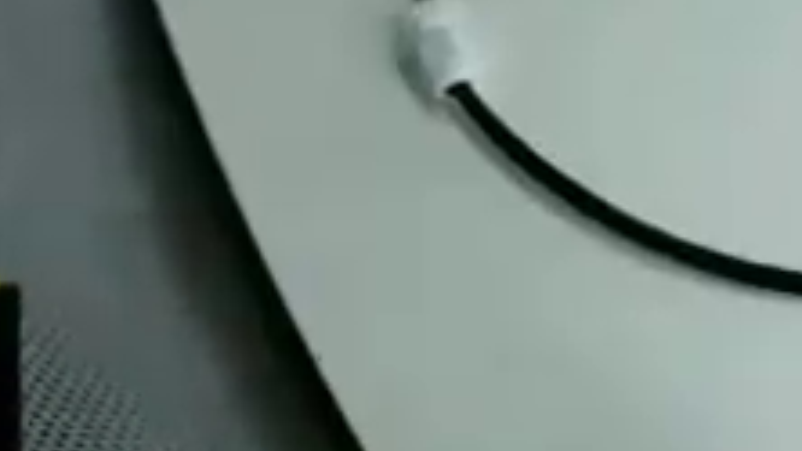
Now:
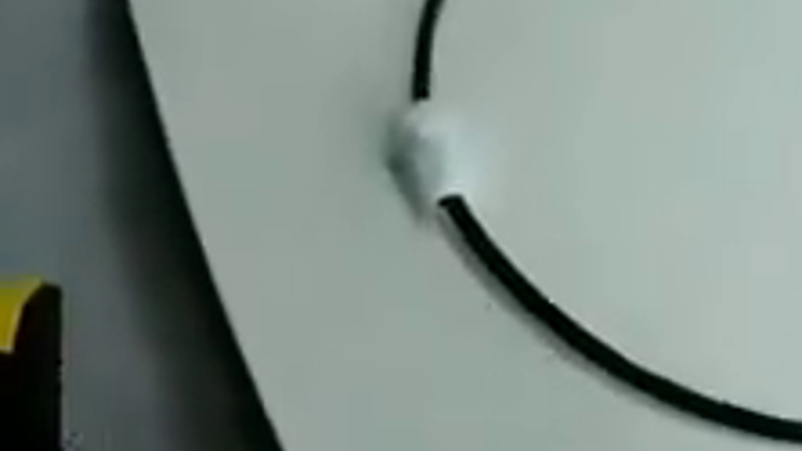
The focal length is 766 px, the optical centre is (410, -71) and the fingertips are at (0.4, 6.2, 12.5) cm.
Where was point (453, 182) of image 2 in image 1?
[460, 70]
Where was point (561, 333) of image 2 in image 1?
[576, 204]
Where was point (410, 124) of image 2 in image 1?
[414, 20]
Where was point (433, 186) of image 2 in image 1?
[440, 76]
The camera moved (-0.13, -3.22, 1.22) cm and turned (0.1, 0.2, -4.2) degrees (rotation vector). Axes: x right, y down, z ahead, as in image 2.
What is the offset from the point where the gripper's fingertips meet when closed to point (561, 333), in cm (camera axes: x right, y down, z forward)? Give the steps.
Same point in image 1: (576, 204)
Lens distortion: too large to triangulate
Depth by eye ~ 19.0 cm
Right of the camera ~ 4.2 cm
Down from the camera ~ 11.3 cm
Offset = (right, down, depth) - fingertips = (4.2, 11.3, 19.0) - (0.4, 6.2, 12.5) = (3.8, 5.1, 6.5) cm
Between the fingers? no
